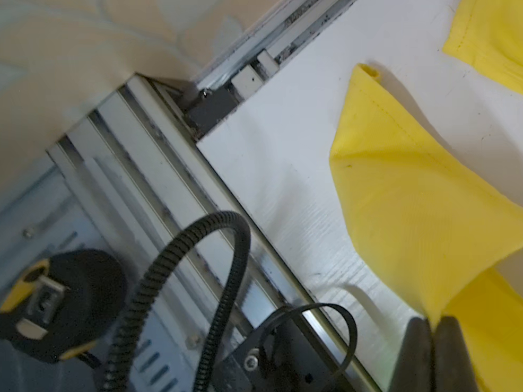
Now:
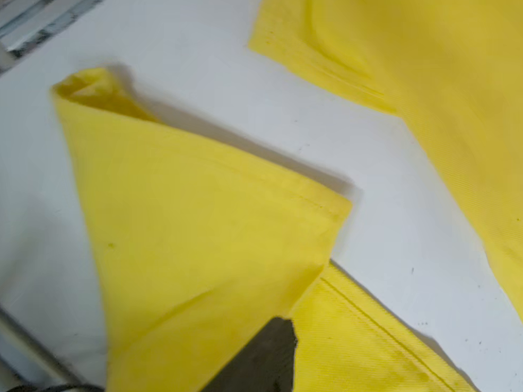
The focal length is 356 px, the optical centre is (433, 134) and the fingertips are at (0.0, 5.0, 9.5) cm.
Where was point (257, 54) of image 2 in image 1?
[450, 56]
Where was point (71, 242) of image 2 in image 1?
[314, 203]
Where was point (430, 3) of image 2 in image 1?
out of view
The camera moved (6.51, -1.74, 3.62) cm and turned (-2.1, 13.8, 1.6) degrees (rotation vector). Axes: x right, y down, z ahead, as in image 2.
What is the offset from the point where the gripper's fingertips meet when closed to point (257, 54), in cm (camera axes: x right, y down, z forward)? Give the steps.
Same point in image 1: (450, 56)
Lens distortion: small
Corrected for the turn = (450, 56) rotated by (2.1, -13.8, -1.6) degrees = (361, 41)
Parallax in x = 361 − 257 = 104 px
Pixels from centre = 361 − 433 = -72 px
Depth = (focal length × move right − pixels from centre × move ahead) / parallax = (356 × 6.51 − (-72) × 3.62) / 104 = (2317.56 − (-260.64)) / 104 = 2578.2 / 104 = 24.8 cm
Right of the camera ≈ -12.3 cm
Down from the camera ≈ -5.2 cm
Offset = (right, down, depth) − fingertips = (-12.3, -5.2, 24.8) − (0.0, 5.0, 9.5) = (-12.3, -10.2, 15.3) cm
Would the fingertips close on that exact spot? no
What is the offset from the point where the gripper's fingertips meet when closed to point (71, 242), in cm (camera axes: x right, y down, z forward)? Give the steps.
Same point in image 1: (314, 203)
Lens distortion: small
Corrected for the turn = (314, 203) rotated by (2.1, -13.8, -1.6) degrees = (212, 202)
Parallax in x = 212 − 71 = 141 px
Pixels from centre = 212 − 433 = -221 px
Depth = (focal length × move right − pixels from centre × move ahead) / parallax = (356 × 6.51 − (-221) × 3.62) / 141 = (2317.56 − (-800.02)) / 141 = 3117.58 / 141 = 22.1 cm
Right of the camera ≈ -22.5 cm
Down from the camera ≈ 6.3 cm
Offset = (right, down, depth) − fingertips = (-22.5, 6.3, 22.1) − (0.0, 5.0, 9.5) = (-22.5, 1.3, 12.6) cm
Would the fingertips close on that exact spot? no
